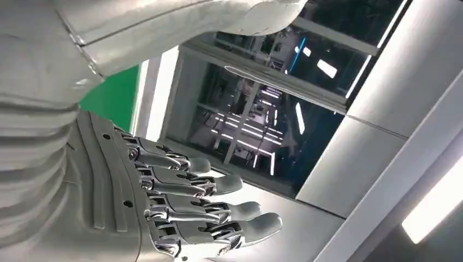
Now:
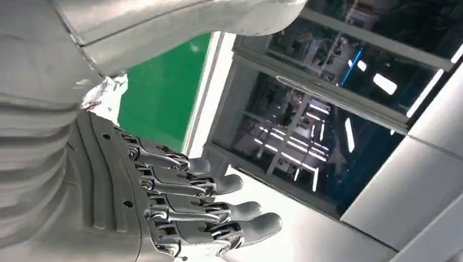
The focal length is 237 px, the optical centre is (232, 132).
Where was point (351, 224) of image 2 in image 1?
[305, 201]
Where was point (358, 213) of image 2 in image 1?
[310, 190]
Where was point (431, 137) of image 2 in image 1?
[366, 116]
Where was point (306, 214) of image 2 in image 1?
[264, 197]
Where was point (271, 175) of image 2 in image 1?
[229, 164]
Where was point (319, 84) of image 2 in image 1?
[266, 73]
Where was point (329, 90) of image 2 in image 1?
[277, 78]
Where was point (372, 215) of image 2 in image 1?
[323, 190]
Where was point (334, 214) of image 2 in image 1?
[290, 194]
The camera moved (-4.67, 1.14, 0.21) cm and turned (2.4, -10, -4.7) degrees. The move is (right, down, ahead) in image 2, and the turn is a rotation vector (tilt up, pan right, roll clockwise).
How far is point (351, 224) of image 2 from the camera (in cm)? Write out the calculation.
Same point in image 1: (305, 201)
Lens distortion: small
Corrected for the turn = (305, 201) rotated by (-2.4, 10, 4.7) degrees = (348, 225)
Disparity in x = 348 - 351 = -3 px, too small to triangulate
Depth by eye: about 297.0 cm
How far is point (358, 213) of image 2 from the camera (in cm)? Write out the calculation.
Same point in image 1: (310, 190)
Lens distortion: small
Corrected for the turn = (310, 190) rotated by (-2.4, 10, 4.7) degrees = (354, 214)
Disparity in x = 354 - 358 = -4 px, too small to triangulate
Depth by eye: about 290.5 cm
